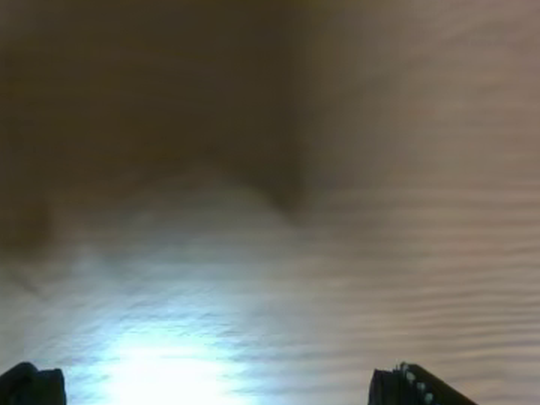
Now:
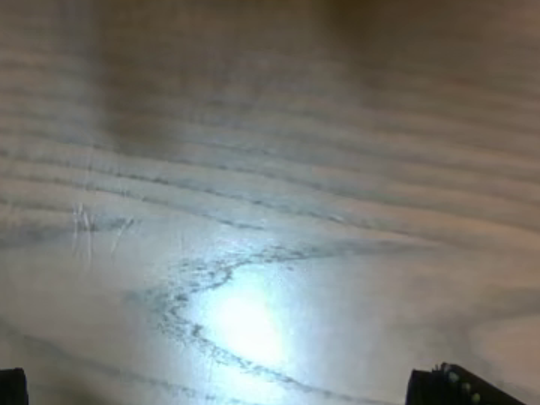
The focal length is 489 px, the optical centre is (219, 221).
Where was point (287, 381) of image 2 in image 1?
out of view
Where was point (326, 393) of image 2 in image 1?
out of view
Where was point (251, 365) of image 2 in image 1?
out of view
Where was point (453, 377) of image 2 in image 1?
on the gripper
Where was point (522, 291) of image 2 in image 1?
out of view
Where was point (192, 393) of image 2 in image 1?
out of view
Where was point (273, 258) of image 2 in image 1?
out of view
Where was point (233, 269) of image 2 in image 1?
out of view
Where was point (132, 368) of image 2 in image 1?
out of view
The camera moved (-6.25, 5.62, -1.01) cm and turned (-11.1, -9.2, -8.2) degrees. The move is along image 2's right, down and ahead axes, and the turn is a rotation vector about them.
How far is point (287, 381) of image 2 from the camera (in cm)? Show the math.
Same point in image 1: out of view, so can't triangulate
Depth by eye: about 19.9 cm
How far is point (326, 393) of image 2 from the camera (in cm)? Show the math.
Same point in image 1: out of view, so can't triangulate
Depth by eye: about 20.1 cm
